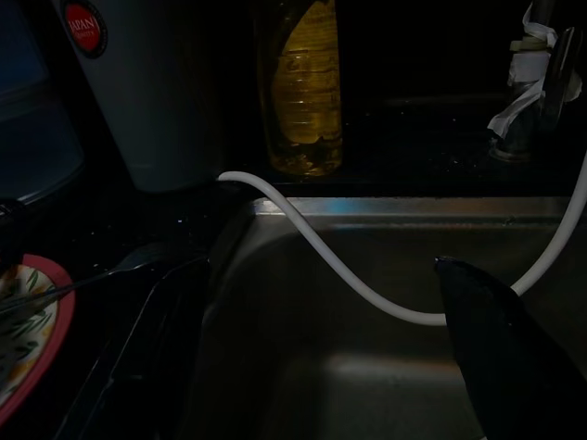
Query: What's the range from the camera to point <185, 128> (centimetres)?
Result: About 37.0cm
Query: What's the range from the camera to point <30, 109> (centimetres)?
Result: About 38.8cm
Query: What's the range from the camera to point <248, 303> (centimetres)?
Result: About 34.2cm
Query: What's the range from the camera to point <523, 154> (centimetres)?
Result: About 36.3cm
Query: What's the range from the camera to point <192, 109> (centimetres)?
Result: About 36.8cm
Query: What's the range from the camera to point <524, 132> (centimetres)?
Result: About 34.6cm
